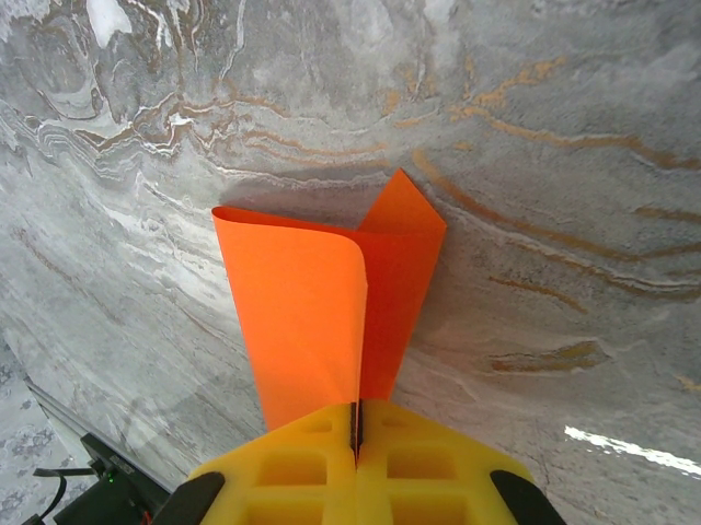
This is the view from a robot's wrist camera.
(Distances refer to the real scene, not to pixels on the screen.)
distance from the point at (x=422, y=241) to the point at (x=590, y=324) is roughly 3.6 cm
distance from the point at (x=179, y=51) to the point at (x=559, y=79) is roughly 9.4 cm
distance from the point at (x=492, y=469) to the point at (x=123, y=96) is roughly 14.6 cm
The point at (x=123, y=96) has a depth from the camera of 13.6 cm.
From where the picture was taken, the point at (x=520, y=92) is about 6.8 cm away.
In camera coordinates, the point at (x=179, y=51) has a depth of 11.1 cm.
